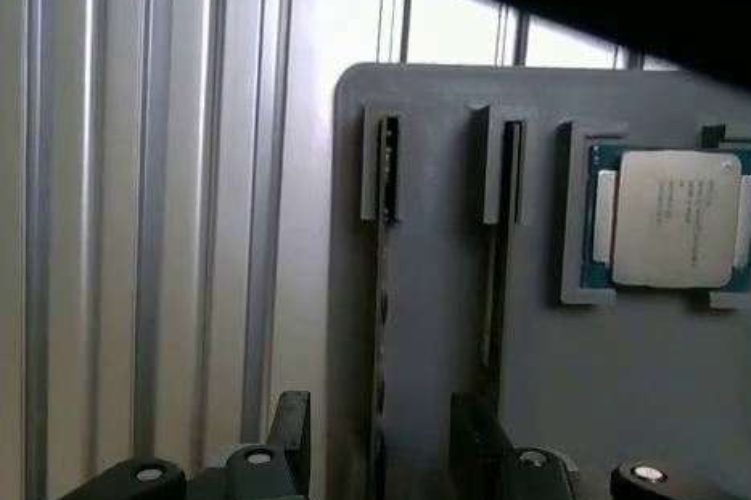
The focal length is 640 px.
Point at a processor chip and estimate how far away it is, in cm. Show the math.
Location: (679, 196)
Opposite edges: (674, 286), (680, 151)
Size in the image = √((680 − 674)² + (286 − 151)²) = 135 px
Actual size ≈ 4.2 cm
Depth = focal length × actual size / size in the image = 640 × 4.2 / 135 = 19.9 cm
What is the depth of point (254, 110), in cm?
21.5
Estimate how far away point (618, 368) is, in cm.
21.3
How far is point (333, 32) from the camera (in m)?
0.21
